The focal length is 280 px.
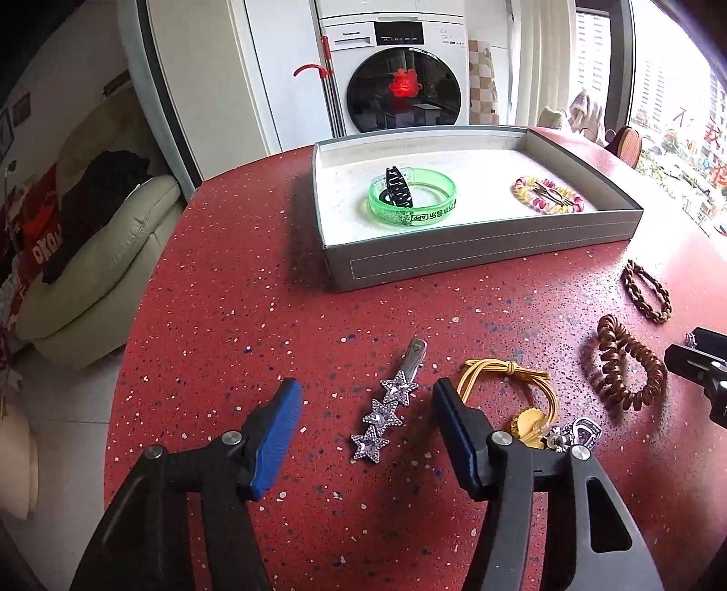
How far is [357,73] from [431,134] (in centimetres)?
89.1

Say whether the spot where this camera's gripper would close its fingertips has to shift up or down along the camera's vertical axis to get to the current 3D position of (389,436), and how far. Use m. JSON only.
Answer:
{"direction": "down", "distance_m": 0.022}

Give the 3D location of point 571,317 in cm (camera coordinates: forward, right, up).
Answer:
(14.0, 12.7, -0.4)

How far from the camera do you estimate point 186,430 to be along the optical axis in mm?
129

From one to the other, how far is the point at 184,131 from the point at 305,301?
92.6 cm

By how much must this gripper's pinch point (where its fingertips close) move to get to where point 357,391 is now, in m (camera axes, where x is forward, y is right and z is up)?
(0.003, -0.004, -0.005)

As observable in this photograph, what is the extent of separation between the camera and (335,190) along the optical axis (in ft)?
0.85

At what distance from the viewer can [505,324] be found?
0.14 m

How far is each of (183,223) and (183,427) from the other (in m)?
0.27

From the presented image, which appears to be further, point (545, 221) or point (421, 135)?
point (421, 135)

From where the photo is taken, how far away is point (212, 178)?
1.213 ft

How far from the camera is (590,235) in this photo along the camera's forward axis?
0.17 metres

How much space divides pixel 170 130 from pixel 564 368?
1.10 metres

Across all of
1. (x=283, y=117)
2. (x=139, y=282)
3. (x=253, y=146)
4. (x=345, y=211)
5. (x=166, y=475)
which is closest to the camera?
(x=166, y=475)

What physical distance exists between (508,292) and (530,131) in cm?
29.7

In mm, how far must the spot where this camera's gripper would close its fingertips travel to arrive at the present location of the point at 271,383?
53

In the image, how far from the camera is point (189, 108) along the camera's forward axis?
0.57 meters

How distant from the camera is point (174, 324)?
0.18 meters

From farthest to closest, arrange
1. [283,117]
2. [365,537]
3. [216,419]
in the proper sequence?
[283,117] > [216,419] > [365,537]

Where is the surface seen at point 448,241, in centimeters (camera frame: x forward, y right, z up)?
(15.3, 4.7, 4.0)

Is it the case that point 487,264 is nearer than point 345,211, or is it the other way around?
point 487,264

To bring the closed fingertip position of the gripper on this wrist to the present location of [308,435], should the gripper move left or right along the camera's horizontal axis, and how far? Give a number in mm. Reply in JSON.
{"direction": "left", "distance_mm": 27}

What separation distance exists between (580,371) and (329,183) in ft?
0.90

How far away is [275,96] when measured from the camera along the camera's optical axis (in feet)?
2.78

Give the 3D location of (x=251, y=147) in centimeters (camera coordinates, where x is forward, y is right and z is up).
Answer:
(75.0, -37.7, 53.3)

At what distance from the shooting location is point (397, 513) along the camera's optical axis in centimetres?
9.5

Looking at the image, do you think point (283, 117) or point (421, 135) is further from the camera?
point (283, 117)
